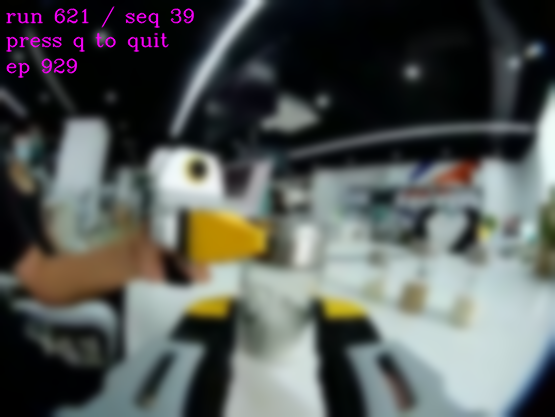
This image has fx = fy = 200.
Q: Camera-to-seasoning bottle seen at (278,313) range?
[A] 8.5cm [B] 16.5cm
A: [A]
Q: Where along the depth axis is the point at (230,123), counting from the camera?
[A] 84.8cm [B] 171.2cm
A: [A]
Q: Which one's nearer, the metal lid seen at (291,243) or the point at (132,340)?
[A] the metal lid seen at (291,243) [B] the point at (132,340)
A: [A]
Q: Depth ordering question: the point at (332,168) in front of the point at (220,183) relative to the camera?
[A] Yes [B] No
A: [B]
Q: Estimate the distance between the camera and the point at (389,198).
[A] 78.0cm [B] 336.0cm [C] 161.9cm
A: [B]
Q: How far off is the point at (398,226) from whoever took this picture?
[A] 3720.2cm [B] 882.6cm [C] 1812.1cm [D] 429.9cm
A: [D]
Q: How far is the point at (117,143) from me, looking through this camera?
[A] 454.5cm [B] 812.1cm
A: [A]
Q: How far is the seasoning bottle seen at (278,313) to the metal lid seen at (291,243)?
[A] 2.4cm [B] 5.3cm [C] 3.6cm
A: [C]
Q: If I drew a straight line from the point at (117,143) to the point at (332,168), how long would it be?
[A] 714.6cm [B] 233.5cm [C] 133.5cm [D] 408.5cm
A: [A]
